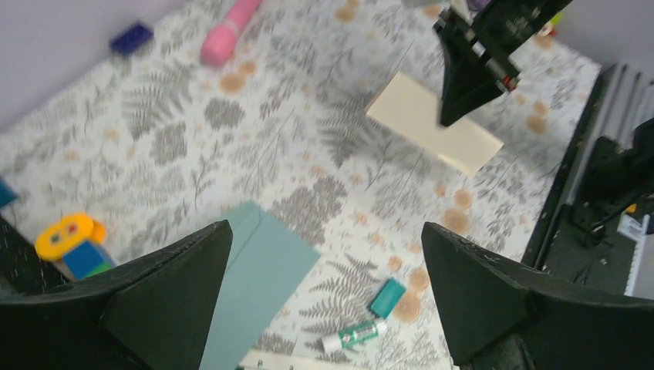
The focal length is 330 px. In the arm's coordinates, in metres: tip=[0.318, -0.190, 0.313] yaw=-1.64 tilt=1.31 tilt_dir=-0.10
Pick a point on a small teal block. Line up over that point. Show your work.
Small teal block: pixel (391, 293)
Going straight down, the gripper lands at: (299, 301)
Error right in the image ≈ 0.119 m
Error up in the image ≈ 0.011 m
Image right, in the arm's axes = (cos(yaw), sin(yaw)) = (cos(-1.64), sin(-1.64)) = (-0.069, -0.998)
Image up, in the arm's axes = (-sin(yaw), cos(yaw)) = (0.998, -0.069)
Move = error right × image right + error up × image up = 0.119 × (-0.069, -0.998) + 0.011 × (0.998, -0.069) = (0.003, -0.120) m
New position = tip + move = (0.318, -0.190) + (0.003, -0.120) = (0.321, -0.310) m
Length of the move = √(0.003² + (-0.120)²) = 0.120 m
Lined up before moving (within 0.02 m)? 0.120 ≥ 0.02, so no
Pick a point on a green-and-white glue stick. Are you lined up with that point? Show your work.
Green-and-white glue stick: pixel (359, 333)
Going straight down, the gripper lands at: (299, 301)
Error right in the image ≈ 0.073 m
Error up in the image ≈ -0.037 m
Image right, in the arm's axes = (cos(yaw), sin(yaw)) = (cos(-1.64), sin(-1.64)) = (-0.069, -0.998)
Image up, in the arm's axes = (-sin(yaw), cos(yaw)) = (0.998, -0.069)
Move = error right × image right + error up × image up = 0.073 × (-0.069, -0.998) + (-0.037) × (0.998, -0.069) = (-0.042, -0.070) m
New position = tip + move = (0.318, -0.190) + (-0.042, -0.070) = (0.276, -0.260) m
Length of the move = √((-0.042)² + (-0.070)²) = 0.082 m
Lined up (within 0.02 m)? 0.082 ≥ 0.02, so no
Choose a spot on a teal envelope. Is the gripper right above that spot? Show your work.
Teal envelope: pixel (271, 261)
Going straight down, the gripper lands at: (299, 301)
Error right in the image ≈ -0.040 m
Error up in the image ≈ 0.049 m
Image right, in the arm's axes = (cos(yaw), sin(yaw)) = (cos(-1.64), sin(-1.64)) = (-0.069, -0.998)
Image up, in the arm's axes = (-sin(yaw), cos(yaw)) = (0.998, -0.069)
Move = error right × image right + error up × image up = -0.040 × (-0.069, -0.998) + 0.049 × (0.998, -0.069) = (0.052, 0.037) m
New position = tip + move = (0.318, -0.190) + (0.052, 0.037) = (0.370, -0.153) m
Length of the move = √(0.052² + 0.037²) = 0.064 m
Lined up (within 0.02 m)? 0.064 ≥ 0.02, so no
